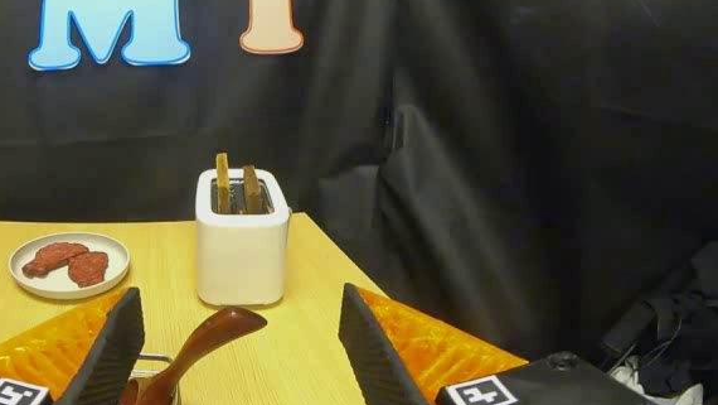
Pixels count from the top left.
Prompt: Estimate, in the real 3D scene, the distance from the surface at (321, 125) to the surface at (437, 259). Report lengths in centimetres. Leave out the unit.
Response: 47.3

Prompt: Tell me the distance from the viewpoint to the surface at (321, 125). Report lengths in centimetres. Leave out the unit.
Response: 101.8

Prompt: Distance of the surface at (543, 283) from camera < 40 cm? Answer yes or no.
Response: no

